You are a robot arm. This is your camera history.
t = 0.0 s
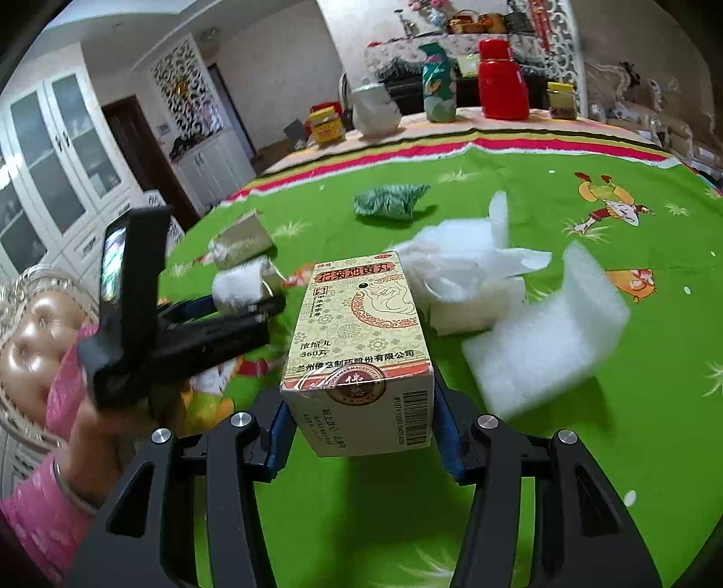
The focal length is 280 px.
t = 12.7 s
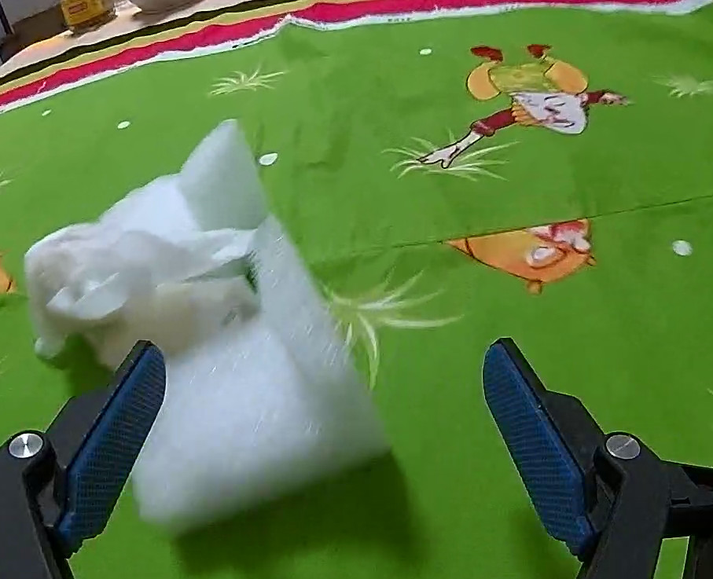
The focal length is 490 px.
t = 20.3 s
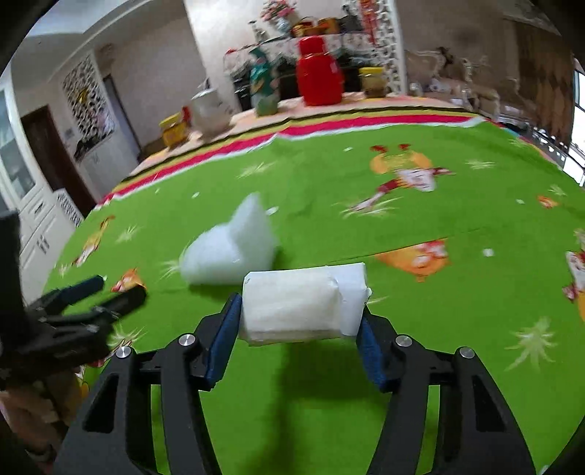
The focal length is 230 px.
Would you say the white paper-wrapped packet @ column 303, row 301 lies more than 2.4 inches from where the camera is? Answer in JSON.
{"answer": true}
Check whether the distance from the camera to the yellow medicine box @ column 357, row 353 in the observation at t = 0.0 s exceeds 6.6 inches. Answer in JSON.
{"answer": false}
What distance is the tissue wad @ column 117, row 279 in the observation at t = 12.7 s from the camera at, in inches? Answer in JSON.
{"answer_in": 6.5}
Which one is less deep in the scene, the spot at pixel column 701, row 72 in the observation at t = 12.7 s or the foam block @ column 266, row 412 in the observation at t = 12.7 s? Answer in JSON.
{"answer": "foam block @ column 266, row 412 in the observation at t = 12.7 s"}
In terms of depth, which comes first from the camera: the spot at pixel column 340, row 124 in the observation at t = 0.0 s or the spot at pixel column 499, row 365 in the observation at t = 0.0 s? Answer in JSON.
{"answer": "spot at pixel column 499, row 365 in the observation at t = 0.0 s"}
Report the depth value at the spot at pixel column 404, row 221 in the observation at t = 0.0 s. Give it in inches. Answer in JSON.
{"answer_in": 12.2}
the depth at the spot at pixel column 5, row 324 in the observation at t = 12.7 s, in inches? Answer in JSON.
{"answer_in": 8.6}
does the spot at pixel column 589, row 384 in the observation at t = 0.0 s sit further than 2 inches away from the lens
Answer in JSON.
{"answer": true}
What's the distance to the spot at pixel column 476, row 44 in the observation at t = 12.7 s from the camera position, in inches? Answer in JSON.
{"answer_in": 14.3}
